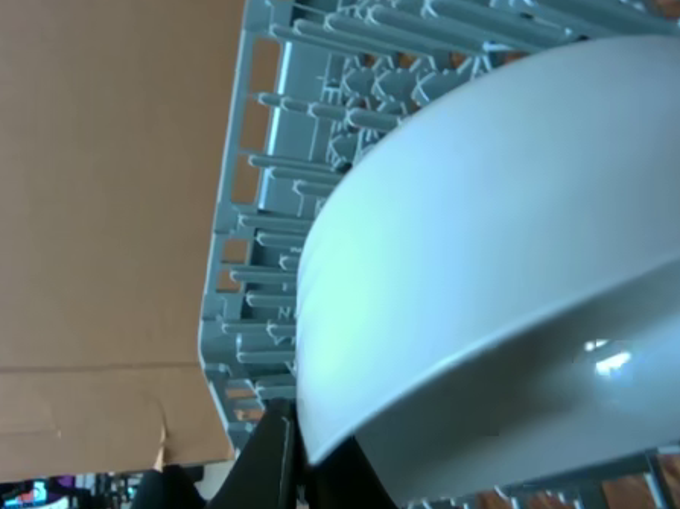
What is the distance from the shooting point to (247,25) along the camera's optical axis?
437 millimetres

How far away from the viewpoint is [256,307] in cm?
52.1

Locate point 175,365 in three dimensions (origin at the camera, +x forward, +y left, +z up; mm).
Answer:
(605, 205, -139)

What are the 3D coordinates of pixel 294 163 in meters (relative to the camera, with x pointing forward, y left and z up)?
(0.437, 0.041, 0.081)

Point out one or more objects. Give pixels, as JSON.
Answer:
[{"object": "grey-green bowl", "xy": [548, 248]}]

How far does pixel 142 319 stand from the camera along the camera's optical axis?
0.569 meters

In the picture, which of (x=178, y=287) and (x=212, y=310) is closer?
(x=212, y=310)

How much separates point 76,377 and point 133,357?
2.58 inches

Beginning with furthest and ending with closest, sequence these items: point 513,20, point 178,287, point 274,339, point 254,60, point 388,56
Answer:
point 178,287 > point 274,339 > point 254,60 > point 388,56 > point 513,20

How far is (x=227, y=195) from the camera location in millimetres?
473

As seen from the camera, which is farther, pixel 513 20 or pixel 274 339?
pixel 274 339

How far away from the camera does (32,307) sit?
511mm

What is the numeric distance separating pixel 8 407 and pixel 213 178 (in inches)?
13.76

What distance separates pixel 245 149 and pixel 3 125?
0.234 metres

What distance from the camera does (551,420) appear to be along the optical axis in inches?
5.86

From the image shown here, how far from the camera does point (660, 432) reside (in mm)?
144

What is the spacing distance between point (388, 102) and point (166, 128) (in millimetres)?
268

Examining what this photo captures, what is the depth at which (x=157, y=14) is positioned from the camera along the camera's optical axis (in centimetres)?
47.4
